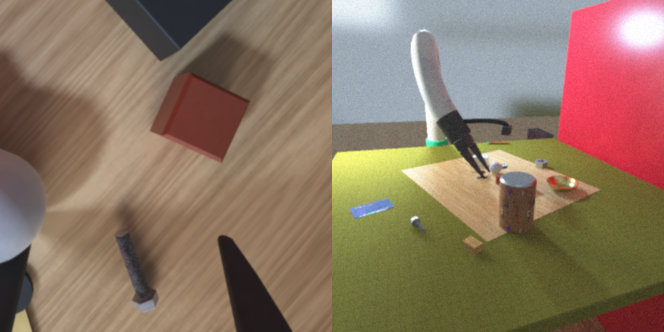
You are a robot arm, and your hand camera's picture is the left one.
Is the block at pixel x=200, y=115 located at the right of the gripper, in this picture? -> Yes
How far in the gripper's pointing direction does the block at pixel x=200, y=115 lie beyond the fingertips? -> Around 2.0 centimetres forward.
